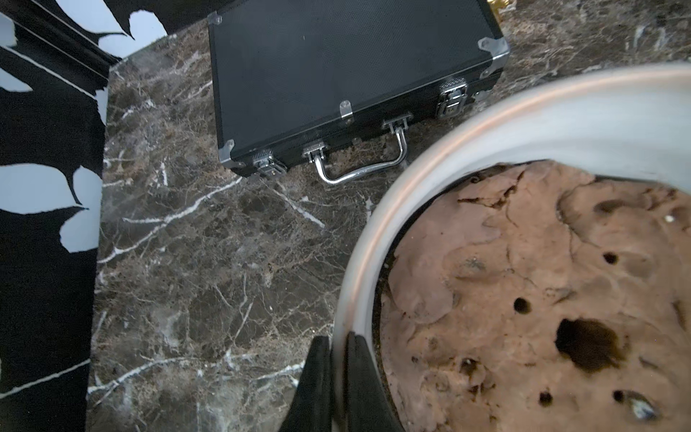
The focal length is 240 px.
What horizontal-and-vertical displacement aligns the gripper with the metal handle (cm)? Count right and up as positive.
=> -2.7, +1.6
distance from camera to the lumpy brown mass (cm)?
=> 10.7
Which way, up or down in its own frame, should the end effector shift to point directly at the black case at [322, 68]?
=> up
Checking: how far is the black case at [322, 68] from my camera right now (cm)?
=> 25.3
